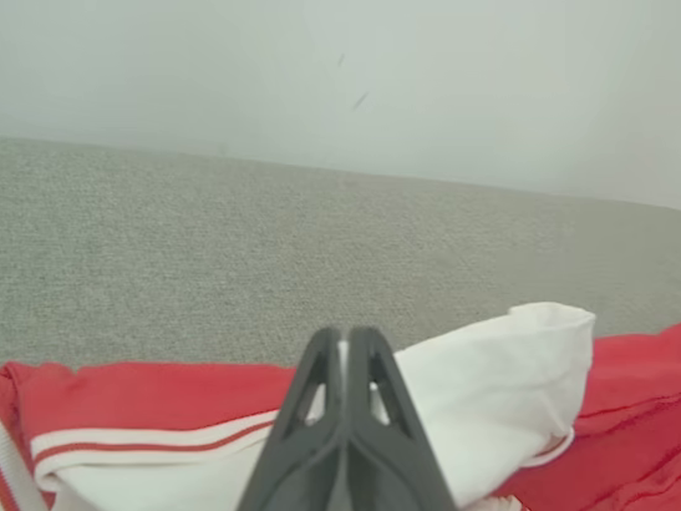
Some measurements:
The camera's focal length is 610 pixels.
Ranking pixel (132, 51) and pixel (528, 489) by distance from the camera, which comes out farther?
pixel (132, 51)
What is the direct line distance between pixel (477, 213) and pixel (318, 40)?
8.2 inches
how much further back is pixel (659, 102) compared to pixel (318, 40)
9.3 inches
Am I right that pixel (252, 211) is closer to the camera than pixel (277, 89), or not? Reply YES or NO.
YES
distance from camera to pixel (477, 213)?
17.4 inches
